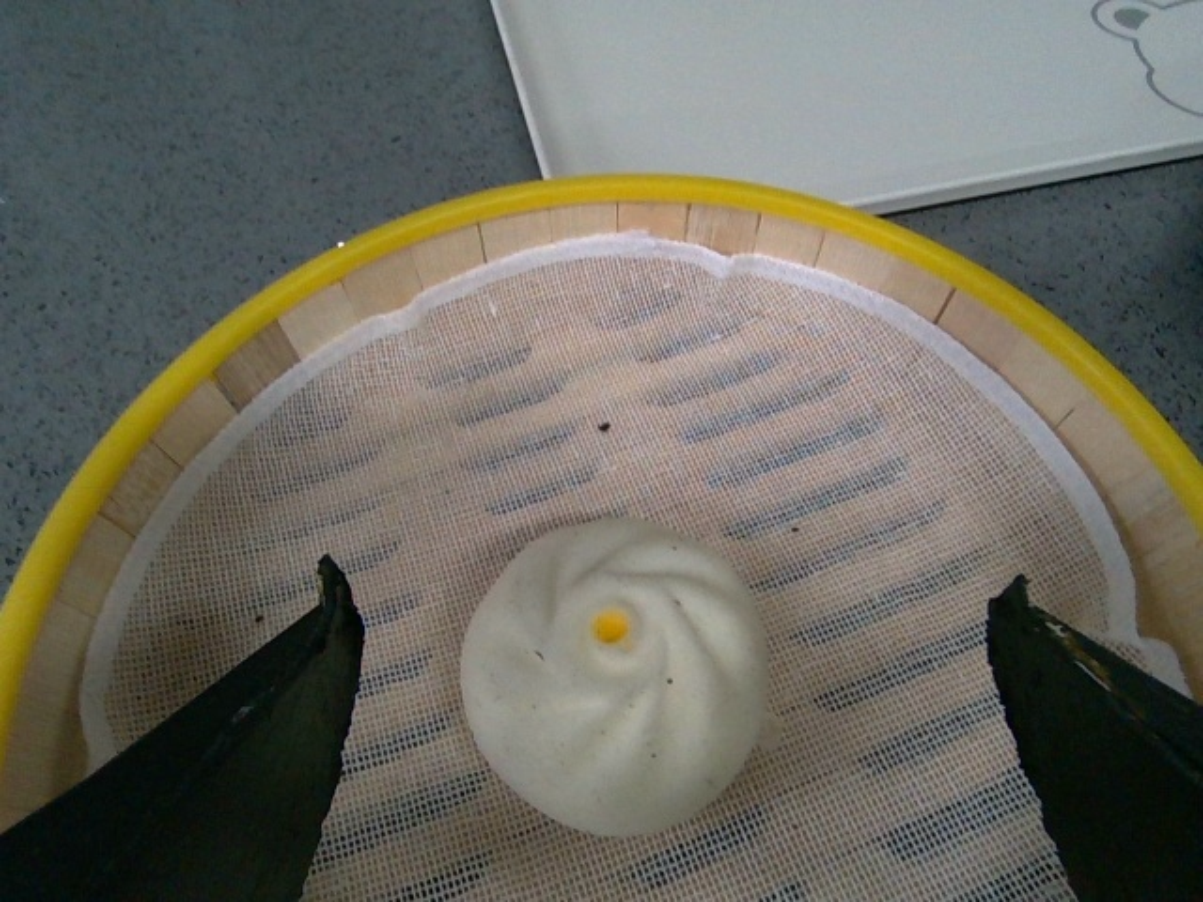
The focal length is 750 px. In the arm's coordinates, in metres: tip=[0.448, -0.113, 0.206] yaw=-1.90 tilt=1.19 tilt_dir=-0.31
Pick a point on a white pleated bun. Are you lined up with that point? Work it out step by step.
White pleated bun: pixel (615, 675)
Spot straight below the gripper: (662, 689)
Gap right in the image ≈ -0.007 m
Gap up in the image ≈ 0.003 m
Image right, in the arm's axes = (cos(yaw), sin(yaw)) = (cos(-1.90), sin(-1.90)) = (-0.323, -0.946)
Image up, in the arm's axes = (-sin(yaw), cos(yaw)) = (0.946, -0.323)
Move = gap right * image right + gap up * image up = -0.007 * (-0.323, -0.946) + 0.003 * (0.946, -0.323) = (0.005, 0.006) m
New position = tip + move = (0.448, -0.113) + (0.005, 0.006) = (0.453, -0.107) m
Length of the move = sqrt(0.005^2 + 0.006^2) = 0.008 m
Lined up (within 0.02 m)? 0.008 < 0.02, so yes
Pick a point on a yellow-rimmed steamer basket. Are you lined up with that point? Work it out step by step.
Yellow-rimmed steamer basket: pixel (226, 329)
Spot straight below the gripper: (662, 689)
Gap right in the image ≈ -0.090 m
Gap up in the image ≈ 0.074 m
Image right, in the arm's axes = (cos(yaw), sin(yaw)) = (cos(-1.90), sin(-1.90)) = (-0.323, -0.946)
Image up, in the arm's axes = (-sin(yaw), cos(yaw)) = (0.946, -0.323)
Move = gap right * image right + gap up * image up = -0.090 * (-0.323, -0.946) + 0.074 * (0.946, -0.323) = (0.099, 0.061) m
New position = tip + move = (0.448, -0.113) + (0.099, 0.061) = (0.547, -0.052) m
Length of the move = sqrt(0.099^2 + 0.061^2) = 0.116 m
Lined up (within 0.02 m)? 0.116 >= 0.02, so no
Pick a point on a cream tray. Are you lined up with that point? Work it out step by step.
Cream tray: pixel (846, 93)
Spot straight below the gripper: (662, 689)
Gap right in the image ≈ 0.089 m
Gap up in the image ≈ 0.263 m
Image right, in the arm's axes = (cos(yaw), sin(yaw)) = (cos(-1.90), sin(-1.90)) = (-0.323, -0.946)
Image up, in the arm's axes = (-sin(yaw), cos(yaw)) = (0.946, -0.323)
Move = gap right * image right + gap up * image up = 0.089 * (-0.323, -0.946) + 0.263 * (0.946, -0.323) = (0.220, -0.169) m
New position = tip + move = (0.448, -0.113) + (0.220, -0.169) = (0.668, -0.282) m
Length of the move = sqrt(0.220^2 + (-0.169)^2) = 0.277 m
Lined up (within 0.02 m)? 0.277 >= 0.02, so no
